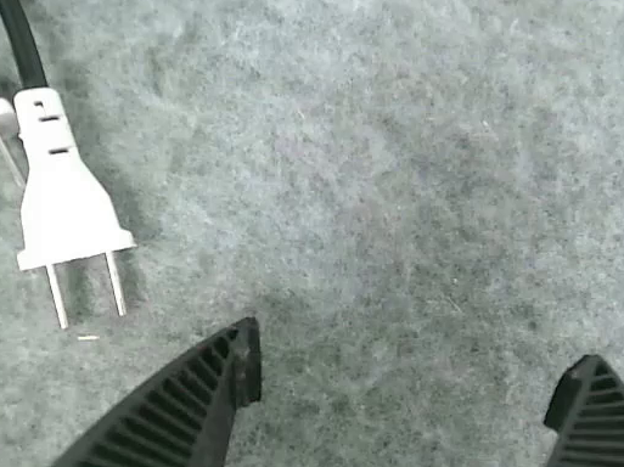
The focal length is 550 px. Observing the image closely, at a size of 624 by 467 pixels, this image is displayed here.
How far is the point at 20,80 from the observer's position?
13.8cm

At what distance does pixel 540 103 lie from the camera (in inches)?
6.77

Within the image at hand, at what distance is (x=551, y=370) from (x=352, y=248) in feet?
0.222

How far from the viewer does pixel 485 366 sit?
0.153 meters

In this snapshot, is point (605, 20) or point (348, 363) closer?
point (348, 363)

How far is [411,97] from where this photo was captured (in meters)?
0.162

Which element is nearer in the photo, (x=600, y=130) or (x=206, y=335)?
(x=206, y=335)

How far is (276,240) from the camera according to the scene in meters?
0.145

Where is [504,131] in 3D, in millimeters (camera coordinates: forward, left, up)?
(167, -58, 30)

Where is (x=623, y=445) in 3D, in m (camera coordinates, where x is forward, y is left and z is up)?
(0.084, -0.048, -0.033)

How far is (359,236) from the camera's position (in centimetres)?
15.1

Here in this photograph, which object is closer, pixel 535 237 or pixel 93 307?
pixel 93 307

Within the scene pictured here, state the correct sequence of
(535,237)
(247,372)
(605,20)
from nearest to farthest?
(247,372) < (535,237) < (605,20)

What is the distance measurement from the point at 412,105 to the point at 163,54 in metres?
0.071

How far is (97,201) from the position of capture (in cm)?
13.1

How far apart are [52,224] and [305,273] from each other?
0.062 m

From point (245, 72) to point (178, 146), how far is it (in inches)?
1.12

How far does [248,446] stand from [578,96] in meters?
0.144

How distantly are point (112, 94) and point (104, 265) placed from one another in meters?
0.045

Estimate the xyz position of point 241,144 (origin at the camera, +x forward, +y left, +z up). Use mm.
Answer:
(148, 19, 24)

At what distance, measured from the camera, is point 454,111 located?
165mm

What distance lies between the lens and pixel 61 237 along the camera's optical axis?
126mm

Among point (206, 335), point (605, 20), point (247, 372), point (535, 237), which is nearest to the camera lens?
point (247, 372)
